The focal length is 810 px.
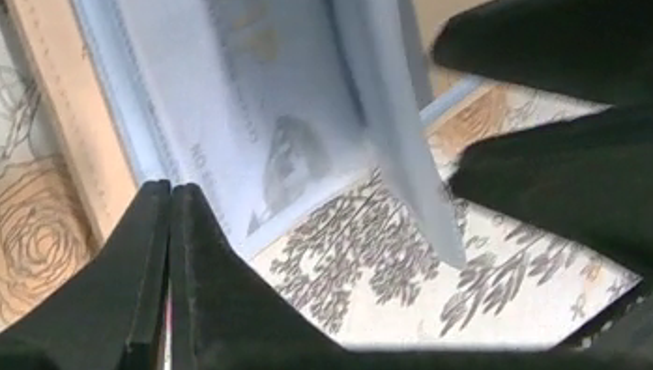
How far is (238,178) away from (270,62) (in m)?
0.028

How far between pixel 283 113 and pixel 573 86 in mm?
64

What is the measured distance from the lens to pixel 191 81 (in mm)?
178

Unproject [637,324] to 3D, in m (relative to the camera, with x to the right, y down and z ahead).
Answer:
(0.125, 0.056, 0.365)

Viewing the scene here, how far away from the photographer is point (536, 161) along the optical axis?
0.478 ft

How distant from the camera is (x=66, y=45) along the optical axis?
0.158m

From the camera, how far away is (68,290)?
0.090m

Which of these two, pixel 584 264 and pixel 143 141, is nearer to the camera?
pixel 143 141

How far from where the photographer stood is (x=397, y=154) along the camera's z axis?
8.43 inches

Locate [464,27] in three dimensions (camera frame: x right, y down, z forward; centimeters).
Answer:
(2.8, -3.3, 17.4)

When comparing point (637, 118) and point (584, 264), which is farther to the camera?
point (584, 264)

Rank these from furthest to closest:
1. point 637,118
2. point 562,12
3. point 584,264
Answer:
1. point 584,264
2. point 562,12
3. point 637,118

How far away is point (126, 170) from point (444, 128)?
116mm

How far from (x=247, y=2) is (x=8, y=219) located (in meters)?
0.073

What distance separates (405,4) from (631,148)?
9.6 centimetres

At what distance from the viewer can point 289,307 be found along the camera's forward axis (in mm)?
89

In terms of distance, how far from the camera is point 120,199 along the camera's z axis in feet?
0.570

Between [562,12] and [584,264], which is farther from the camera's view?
[584,264]

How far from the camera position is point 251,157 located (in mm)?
189

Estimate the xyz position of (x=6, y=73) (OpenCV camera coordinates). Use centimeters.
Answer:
(-6.5, -2.2, 15.4)

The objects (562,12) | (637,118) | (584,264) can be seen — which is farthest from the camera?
(584,264)

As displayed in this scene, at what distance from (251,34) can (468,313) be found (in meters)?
0.139

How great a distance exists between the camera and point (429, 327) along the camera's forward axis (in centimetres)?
26.9
